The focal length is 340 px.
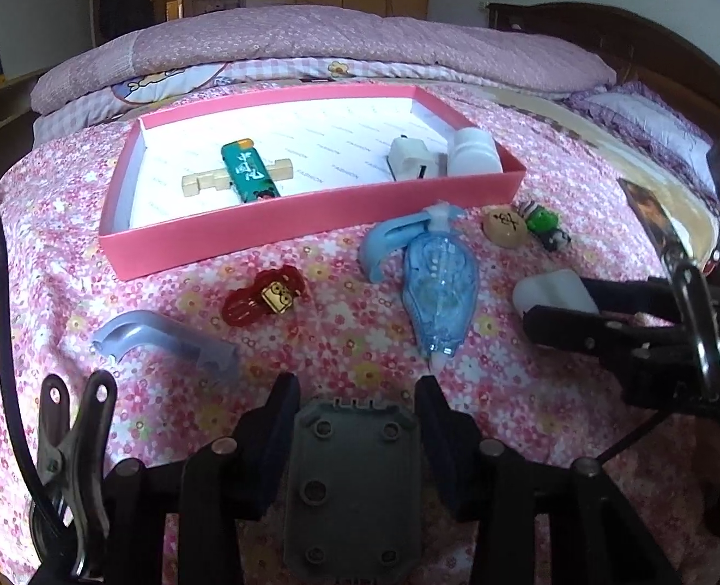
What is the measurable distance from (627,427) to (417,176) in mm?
215

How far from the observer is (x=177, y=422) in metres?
0.115

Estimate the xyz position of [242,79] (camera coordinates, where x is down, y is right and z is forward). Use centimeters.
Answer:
(-48.0, -26.1, 60.6)

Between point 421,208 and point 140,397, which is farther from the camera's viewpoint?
point 421,208

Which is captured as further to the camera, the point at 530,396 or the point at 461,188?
the point at 461,188

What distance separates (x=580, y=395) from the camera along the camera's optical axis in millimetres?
142

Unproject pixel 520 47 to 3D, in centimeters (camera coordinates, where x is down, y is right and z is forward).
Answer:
(-85.1, 56.1, 82.4)

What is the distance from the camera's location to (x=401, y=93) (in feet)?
1.006

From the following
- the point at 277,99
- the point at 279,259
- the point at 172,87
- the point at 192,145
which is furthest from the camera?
the point at 172,87

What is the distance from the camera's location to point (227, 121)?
25.8 cm

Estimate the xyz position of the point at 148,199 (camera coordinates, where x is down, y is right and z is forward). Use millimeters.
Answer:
(-65, -146, 192)

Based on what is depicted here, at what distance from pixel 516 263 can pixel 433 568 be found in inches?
6.95

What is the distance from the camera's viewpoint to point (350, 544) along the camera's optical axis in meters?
0.085

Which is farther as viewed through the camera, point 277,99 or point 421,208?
point 277,99

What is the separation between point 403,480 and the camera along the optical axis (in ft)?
0.332

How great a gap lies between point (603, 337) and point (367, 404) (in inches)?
3.98

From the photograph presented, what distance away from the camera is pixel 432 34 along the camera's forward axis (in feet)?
2.313

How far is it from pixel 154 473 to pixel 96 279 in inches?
5.55

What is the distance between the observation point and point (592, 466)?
6.2cm

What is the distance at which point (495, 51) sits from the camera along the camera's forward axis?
77.6 cm

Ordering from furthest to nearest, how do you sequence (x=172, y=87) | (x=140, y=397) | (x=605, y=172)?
(x=172, y=87) > (x=605, y=172) > (x=140, y=397)

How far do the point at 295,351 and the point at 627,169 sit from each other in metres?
0.654

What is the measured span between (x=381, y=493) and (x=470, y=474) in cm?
4.1
